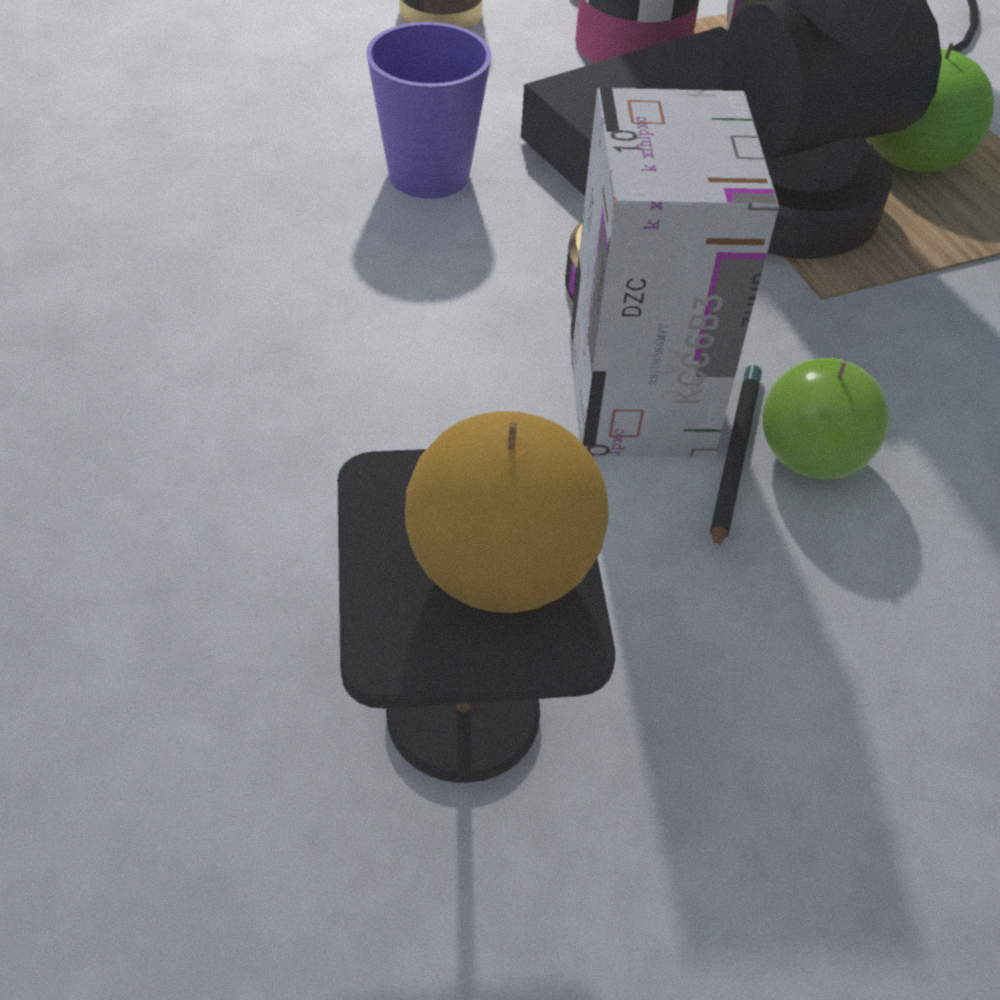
Prompt: So how far away from us is the pen at <735, 456> in this picture?
A. 133.3 centimetres B. 282.7 centimetres C. 62.8 centimetres
Response: C. 62.8 centimetres

Prompt: Which would the camera see as farther away: pixel <722, 557> or the cup at <428, 113>?
A. the cup at <428, 113> B. pixel <722, 557>
Response: A. the cup at <428, 113>

Prompt: Q: distance between the cup at <428, 113> and the box at <666, 268>?
A. 13.2 centimetres B. 47.2 centimetres C. 25.0 centimetres
Response: C. 25.0 centimetres

Prompt: Find the depth of the box at <666, 268>.
A. 54.5 centimetres B. 38.9 centimetres
Response: A. 54.5 centimetres

Prompt: What's the depth to pixel <601, 79>?
A. 80.2 centimetres B. 41.0 centimetres C. 156.9 centimetres
Response: A. 80.2 centimetres

Prompt: How far do you reckon pixel <722, 557> is from the pen at <735, 456>?
A. 6.1 centimetres B. 3.0 centimetres
Response: A. 6.1 centimetres

Prompt: Judge whether pixel <612, 394> lies more than 100 centimetres away from the camera.
A. No B. Yes
Response: A. No

